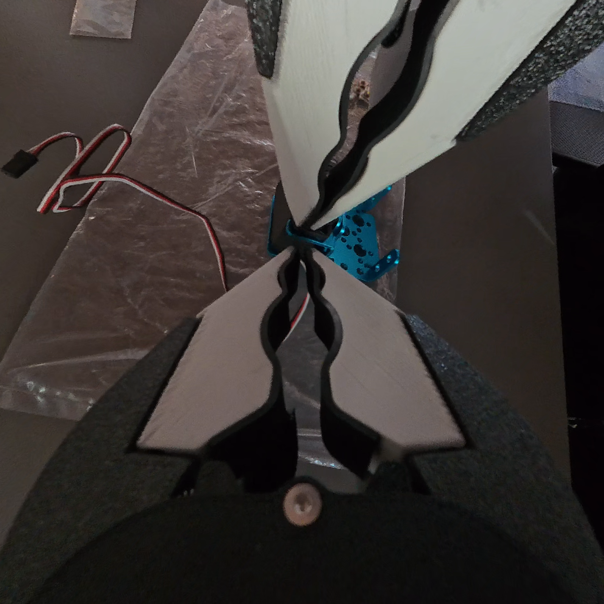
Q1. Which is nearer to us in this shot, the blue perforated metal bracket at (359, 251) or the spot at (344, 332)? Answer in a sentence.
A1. It looks like the spot at (344, 332) is nearer.

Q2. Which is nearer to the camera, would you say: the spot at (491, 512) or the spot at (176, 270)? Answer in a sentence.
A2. The nearer one is the spot at (491, 512).

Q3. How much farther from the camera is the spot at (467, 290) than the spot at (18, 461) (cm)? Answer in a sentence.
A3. The gap is 5.3 cm.

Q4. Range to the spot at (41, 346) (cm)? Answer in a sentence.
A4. The spot at (41, 346) sits about 15.9 cm away.

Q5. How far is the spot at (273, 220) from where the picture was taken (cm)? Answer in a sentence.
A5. I'd say 17.9 cm.

